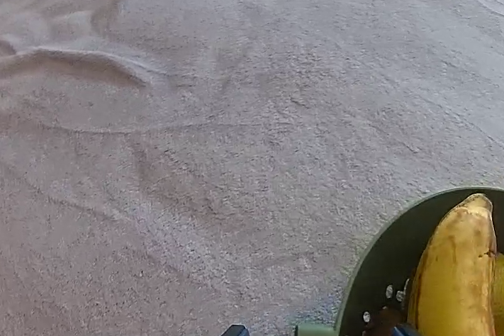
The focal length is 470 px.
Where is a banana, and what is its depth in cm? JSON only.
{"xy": [451, 284], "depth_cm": 18.1}
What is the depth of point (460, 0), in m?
0.499
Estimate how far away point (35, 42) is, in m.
0.317
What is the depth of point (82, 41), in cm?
32.9
